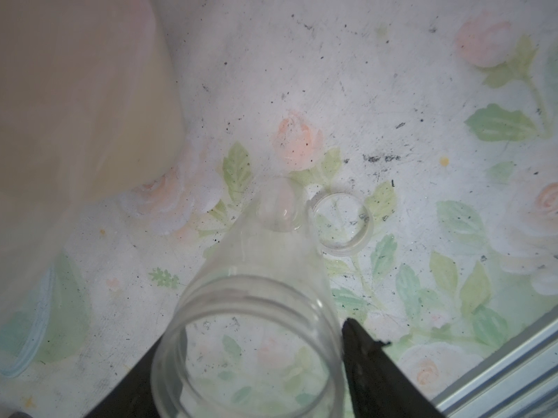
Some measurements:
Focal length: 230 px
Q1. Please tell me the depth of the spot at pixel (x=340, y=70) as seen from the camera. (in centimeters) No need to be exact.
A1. 20 cm.

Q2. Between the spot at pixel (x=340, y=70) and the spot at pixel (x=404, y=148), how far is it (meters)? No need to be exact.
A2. 0.08 m.

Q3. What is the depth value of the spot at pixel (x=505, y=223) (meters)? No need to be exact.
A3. 0.22 m.

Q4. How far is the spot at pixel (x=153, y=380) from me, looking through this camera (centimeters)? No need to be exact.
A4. 7 cm.

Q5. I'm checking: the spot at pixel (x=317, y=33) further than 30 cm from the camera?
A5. Nope.

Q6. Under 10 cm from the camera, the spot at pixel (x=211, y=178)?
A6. Nope.

